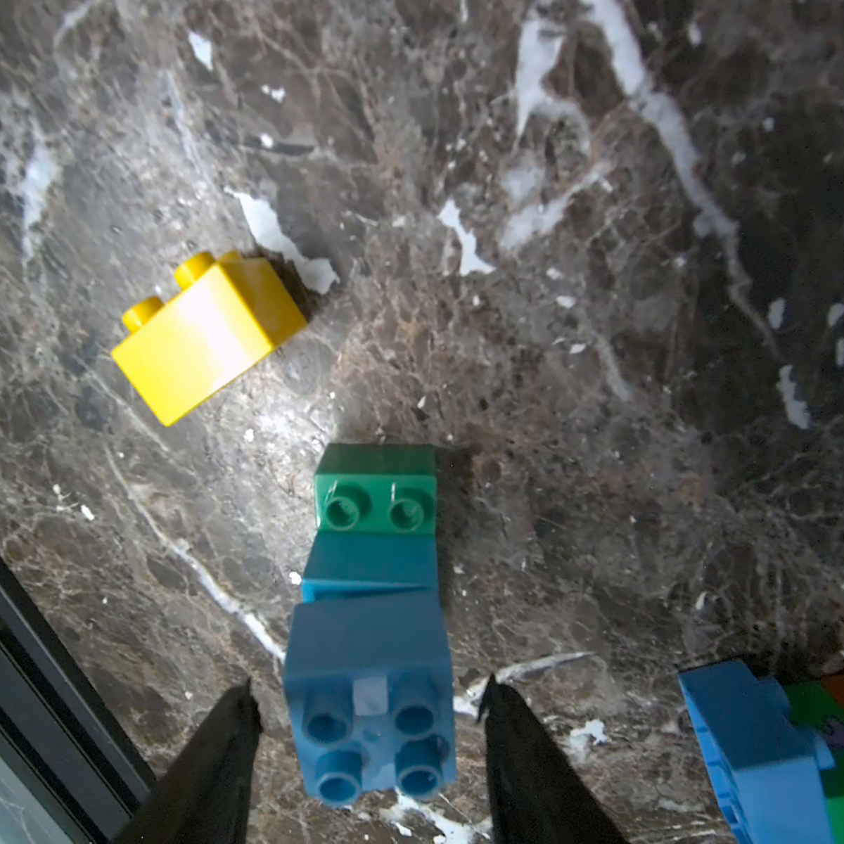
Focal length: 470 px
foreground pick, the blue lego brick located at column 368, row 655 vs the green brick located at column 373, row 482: the blue lego brick
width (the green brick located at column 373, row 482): 1.2 inches
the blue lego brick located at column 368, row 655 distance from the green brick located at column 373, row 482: 1.6 inches
